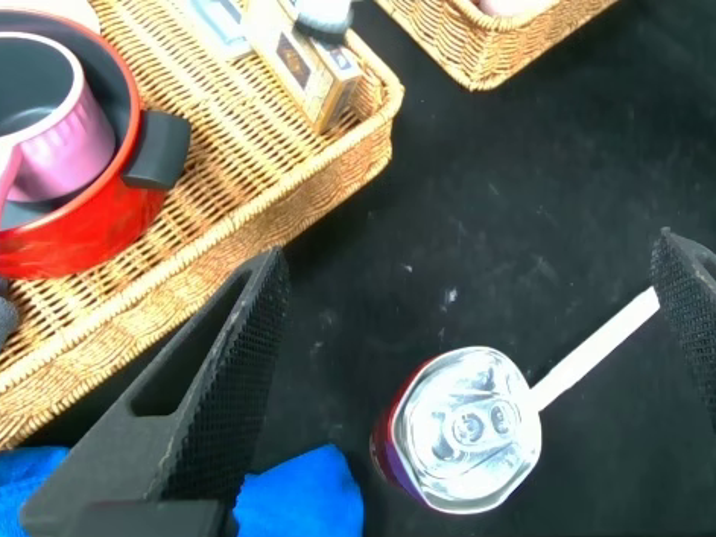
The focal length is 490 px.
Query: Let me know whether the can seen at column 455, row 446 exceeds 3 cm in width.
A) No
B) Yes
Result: B) Yes
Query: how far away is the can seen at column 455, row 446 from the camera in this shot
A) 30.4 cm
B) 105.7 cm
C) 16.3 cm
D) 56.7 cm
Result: C) 16.3 cm
